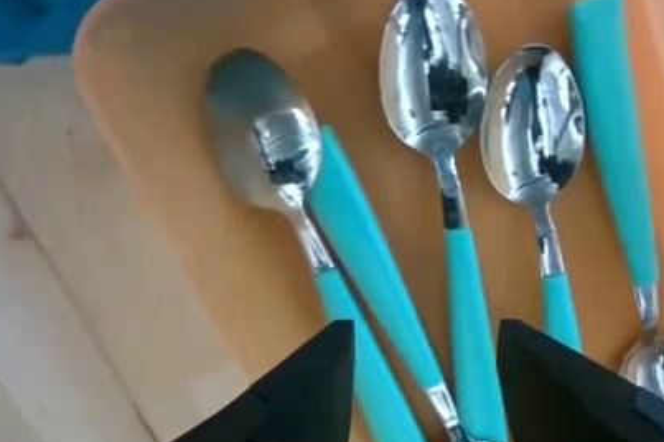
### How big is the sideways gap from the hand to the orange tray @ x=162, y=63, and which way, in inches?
My estimate is 3.6in left.

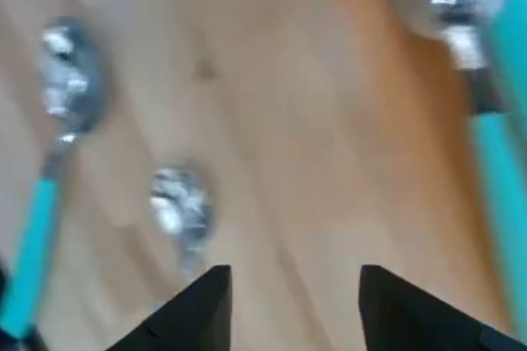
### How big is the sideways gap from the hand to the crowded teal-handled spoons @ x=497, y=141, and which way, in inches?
My estimate is 2.7in right.

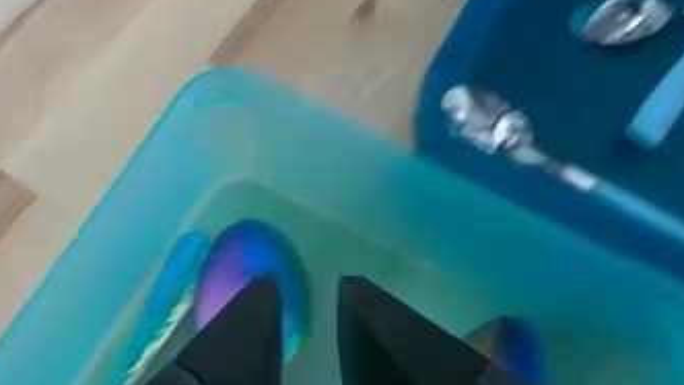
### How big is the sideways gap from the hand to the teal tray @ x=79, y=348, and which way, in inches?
My estimate is 3.0in left.

